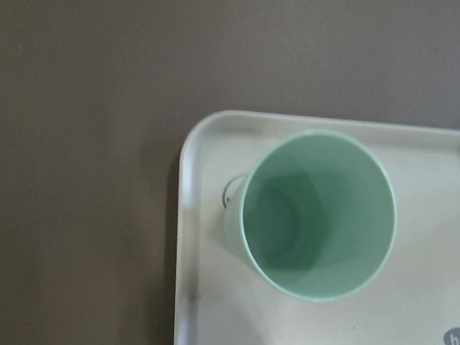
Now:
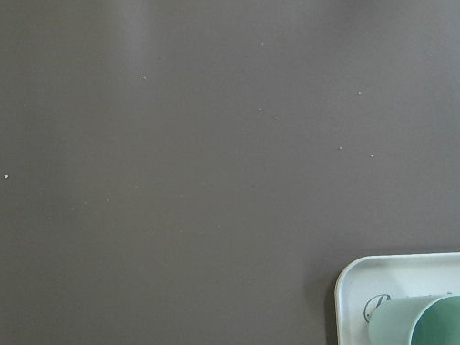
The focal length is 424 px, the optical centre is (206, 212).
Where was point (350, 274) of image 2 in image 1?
[204, 137]
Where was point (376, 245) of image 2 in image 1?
[251, 107]
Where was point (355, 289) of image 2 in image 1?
[214, 160]
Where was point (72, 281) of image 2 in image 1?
out of view
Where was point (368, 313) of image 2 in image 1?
[228, 197]
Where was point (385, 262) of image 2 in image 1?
[260, 126]
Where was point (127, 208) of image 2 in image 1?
out of view
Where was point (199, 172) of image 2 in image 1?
out of view
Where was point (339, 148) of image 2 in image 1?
out of view
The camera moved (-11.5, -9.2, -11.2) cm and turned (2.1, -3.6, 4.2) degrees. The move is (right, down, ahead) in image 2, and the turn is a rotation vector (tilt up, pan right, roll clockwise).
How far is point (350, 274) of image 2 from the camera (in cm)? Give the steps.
Same point in image 1: (204, 137)
Lens distortion: small
Corrected for the turn = (204, 137) rotated by (-2.1, 3.6, -4.2) degrees = (226, 152)
Parallax in x = 226 − 350 = -124 px
Pixels from centre = 226 − 206 = 20 px
Depth = (focal length × move right − pixels from centre × move ahead) ÷ parallax = (424 × (-11.5) − 20 × (-11.2)) ÷ (-124) = (-4876 − (-224)) ÷ (-124) = -4652 ÷ (-124) = 37.5 cm
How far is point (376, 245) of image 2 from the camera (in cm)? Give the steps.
Same point in image 1: (251, 107)
Lens distortion: small
Corrected for the turn = (251, 107) rotated by (-2.1, 3.6, -4.2) degrees = (270, 119)
Parallax in y = 119 − 245 = -126 px
Pixels from centre = 119 − 212 = -93 px
Depth = (focal length × move down − pixels from centre × move ahead) ÷ parallax = (424 × (-9.2) − (-93) × (-11.2)) ÷ (-126) = (-3900.8 − 1041.6) ÷ (-126) = -4942.4 ÷ (-126) = 39.2 cm
